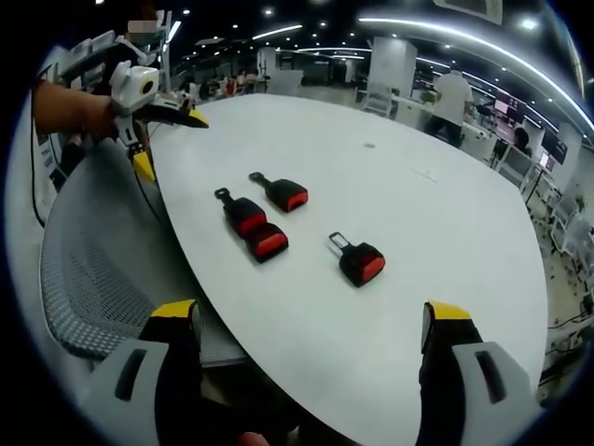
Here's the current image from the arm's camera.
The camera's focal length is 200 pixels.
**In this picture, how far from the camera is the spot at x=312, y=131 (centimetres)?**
69.4 cm, roughly.

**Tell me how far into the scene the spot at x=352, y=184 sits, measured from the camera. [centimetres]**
The camera is 44.4 cm from the spot at x=352, y=184.

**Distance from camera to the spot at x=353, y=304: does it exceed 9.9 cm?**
yes

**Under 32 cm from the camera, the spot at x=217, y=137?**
no

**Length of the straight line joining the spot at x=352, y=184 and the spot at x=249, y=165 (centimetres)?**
Roughly 25.8 cm.

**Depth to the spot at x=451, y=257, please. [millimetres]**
About 286 mm.

